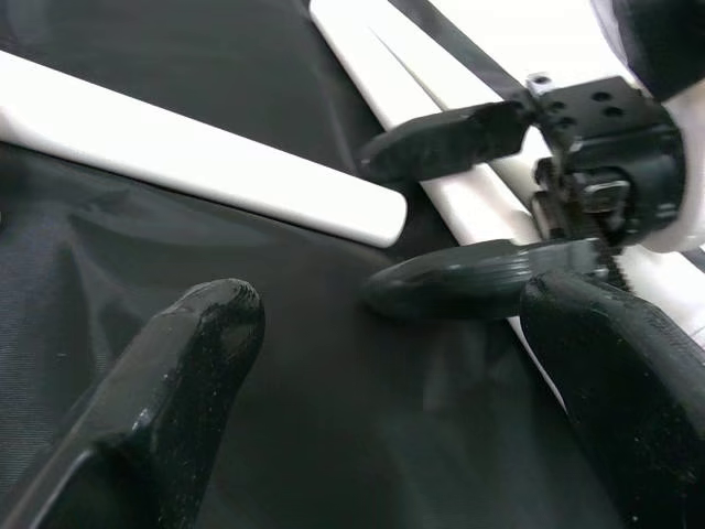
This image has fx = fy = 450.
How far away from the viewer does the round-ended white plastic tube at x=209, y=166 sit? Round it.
15 centimeters.
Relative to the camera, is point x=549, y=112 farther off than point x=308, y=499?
Yes.
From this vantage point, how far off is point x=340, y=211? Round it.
17 centimeters.
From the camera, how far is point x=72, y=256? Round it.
13 centimeters.
